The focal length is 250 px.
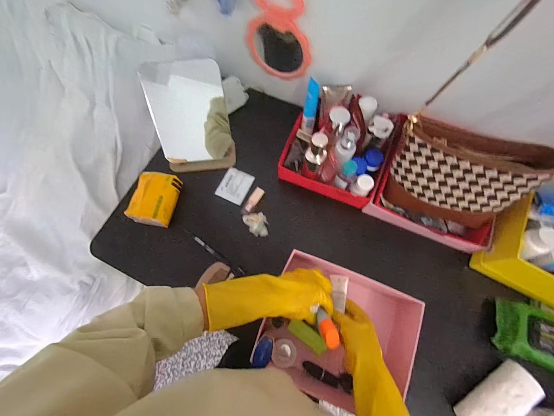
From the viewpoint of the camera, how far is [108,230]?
59.7 cm

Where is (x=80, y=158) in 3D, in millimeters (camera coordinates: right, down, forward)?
(-564, -142, 716)

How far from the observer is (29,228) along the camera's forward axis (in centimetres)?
75.7

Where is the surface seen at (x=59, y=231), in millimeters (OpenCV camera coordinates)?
(-642, 70, 736)

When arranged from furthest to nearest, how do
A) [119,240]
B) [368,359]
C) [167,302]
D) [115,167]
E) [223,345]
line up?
1. [223,345]
2. [115,167]
3. [119,240]
4. [368,359]
5. [167,302]

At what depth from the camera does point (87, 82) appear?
747 mm

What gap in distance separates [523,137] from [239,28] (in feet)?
2.119

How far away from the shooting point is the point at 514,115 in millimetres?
468

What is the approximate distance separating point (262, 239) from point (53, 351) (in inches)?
24.18

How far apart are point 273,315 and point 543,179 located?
46.9cm

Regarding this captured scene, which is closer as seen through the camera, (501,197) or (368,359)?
(368,359)

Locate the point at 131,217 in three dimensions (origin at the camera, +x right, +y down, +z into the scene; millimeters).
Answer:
(-337, 22, 577)

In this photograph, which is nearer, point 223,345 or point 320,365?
point 320,365

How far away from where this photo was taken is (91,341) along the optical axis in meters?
0.227

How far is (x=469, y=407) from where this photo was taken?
46.1cm

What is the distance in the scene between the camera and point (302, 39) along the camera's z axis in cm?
53.5

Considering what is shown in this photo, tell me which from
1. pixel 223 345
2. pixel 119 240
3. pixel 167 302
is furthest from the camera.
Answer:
pixel 223 345

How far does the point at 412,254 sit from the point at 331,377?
36.5 cm

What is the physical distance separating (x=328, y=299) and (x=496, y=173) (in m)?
0.347

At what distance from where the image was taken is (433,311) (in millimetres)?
571

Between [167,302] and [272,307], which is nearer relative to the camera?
[167,302]

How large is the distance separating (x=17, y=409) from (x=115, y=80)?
0.796 metres

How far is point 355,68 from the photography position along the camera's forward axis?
1.735 ft
